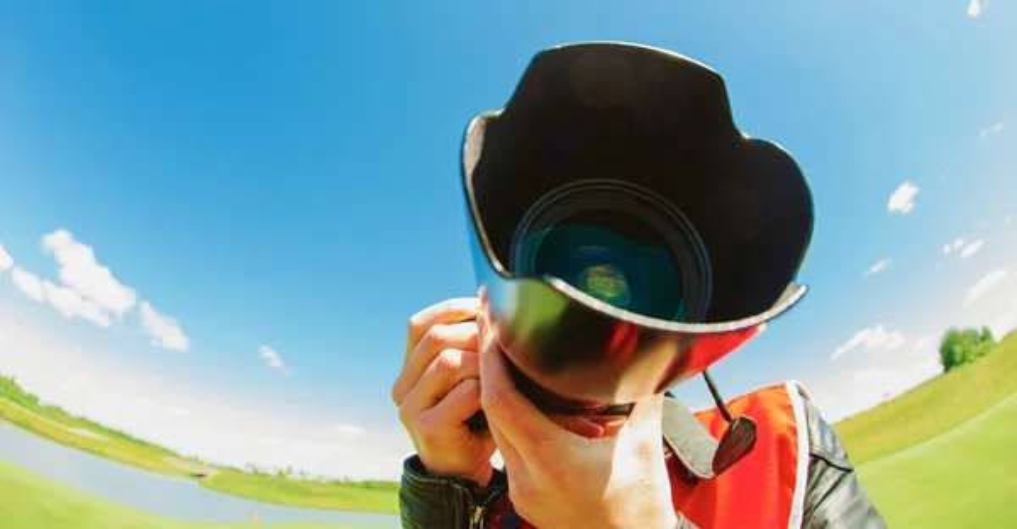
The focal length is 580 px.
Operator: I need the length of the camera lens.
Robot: My estimate is 2.9 in.
